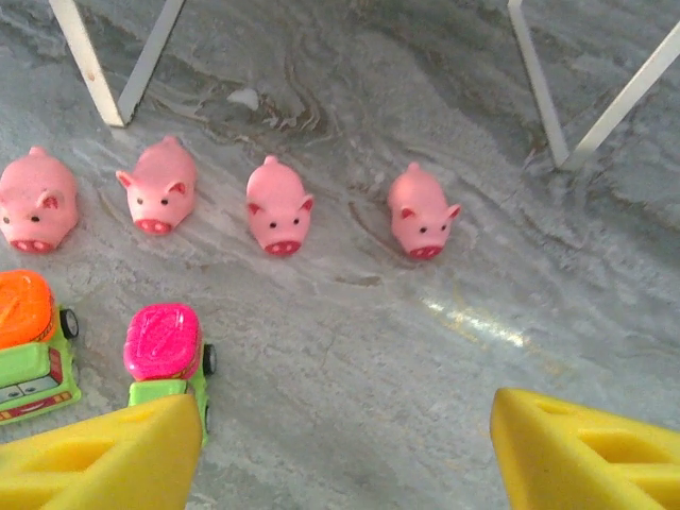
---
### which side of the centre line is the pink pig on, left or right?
left

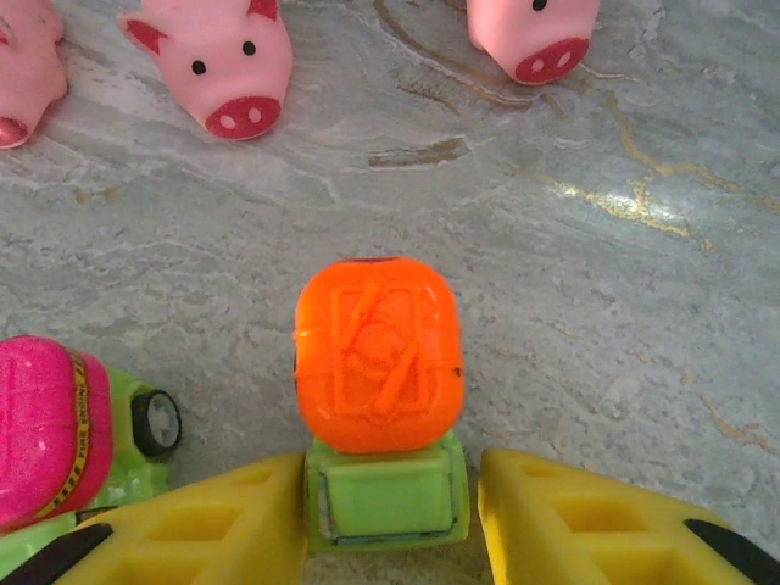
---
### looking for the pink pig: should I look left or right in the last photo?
right

